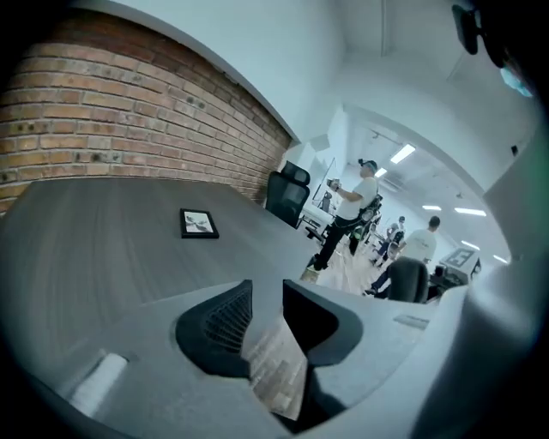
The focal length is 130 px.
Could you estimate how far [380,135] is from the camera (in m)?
2.149

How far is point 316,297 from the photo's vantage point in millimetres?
73

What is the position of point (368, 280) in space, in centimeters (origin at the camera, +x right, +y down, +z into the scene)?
(203.7, 136.8, 229.5)

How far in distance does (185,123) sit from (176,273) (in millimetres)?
731

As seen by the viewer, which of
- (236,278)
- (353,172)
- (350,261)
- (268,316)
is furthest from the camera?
(353,172)

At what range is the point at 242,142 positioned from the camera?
0.889 m

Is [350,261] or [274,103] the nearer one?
[274,103]

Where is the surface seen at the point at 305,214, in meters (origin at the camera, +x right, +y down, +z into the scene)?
(0.386, -0.039, 1.572)

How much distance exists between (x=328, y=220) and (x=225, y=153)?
4.307ft

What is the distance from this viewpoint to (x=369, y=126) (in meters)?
2.101

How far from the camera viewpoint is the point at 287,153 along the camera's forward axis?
1.395 metres

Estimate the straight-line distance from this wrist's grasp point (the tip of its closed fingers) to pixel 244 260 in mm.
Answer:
308

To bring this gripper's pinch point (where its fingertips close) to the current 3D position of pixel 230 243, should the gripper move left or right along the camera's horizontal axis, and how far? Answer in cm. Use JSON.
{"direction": "left", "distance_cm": 15.9}

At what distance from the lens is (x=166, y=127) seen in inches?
17.92

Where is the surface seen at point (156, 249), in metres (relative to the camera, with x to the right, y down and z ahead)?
(-0.292, 0.080, 0.252)

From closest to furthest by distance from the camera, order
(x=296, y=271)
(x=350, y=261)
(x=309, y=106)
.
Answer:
(x=296, y=271)
(x=309, y=106)
(x=350, y=261)

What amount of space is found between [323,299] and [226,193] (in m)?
0.850

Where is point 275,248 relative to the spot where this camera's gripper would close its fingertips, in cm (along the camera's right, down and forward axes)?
(-0.3, 7.3, 42.2)

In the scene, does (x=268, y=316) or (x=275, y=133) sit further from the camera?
(x=275, y=133)

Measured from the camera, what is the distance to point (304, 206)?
1633 millimetres

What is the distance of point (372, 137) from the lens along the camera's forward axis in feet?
7.811

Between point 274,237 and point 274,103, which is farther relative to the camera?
point 274,103

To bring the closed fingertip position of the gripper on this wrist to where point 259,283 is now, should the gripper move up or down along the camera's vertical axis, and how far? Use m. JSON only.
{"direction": "down", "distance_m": 0.127}

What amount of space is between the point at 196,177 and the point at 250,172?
514 mm

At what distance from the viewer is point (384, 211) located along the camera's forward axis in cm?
358.0

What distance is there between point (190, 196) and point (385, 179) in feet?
17.261

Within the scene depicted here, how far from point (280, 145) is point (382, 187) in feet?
14.355
